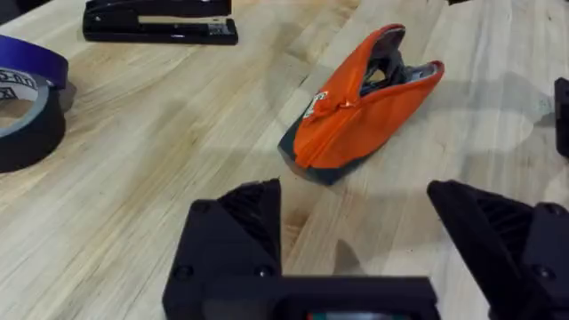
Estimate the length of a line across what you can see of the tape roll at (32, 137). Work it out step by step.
True span ≈ 7.8 cm
Edge pixels: (32, 75), (32, 164)
Apparent span = 164 - 75 = 89 px
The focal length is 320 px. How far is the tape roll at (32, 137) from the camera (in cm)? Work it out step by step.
Distance = focal length * true span / apparent span = 320 * 7.8 / 89 = 28.0 cm
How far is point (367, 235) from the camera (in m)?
0.34
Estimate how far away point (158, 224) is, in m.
0.29
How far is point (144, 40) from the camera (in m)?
0.40
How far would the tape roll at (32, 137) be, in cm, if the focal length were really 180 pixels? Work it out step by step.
Distance = focal length * true span / apparent span = 180 * 7.8 / 89 = 15.8 cm
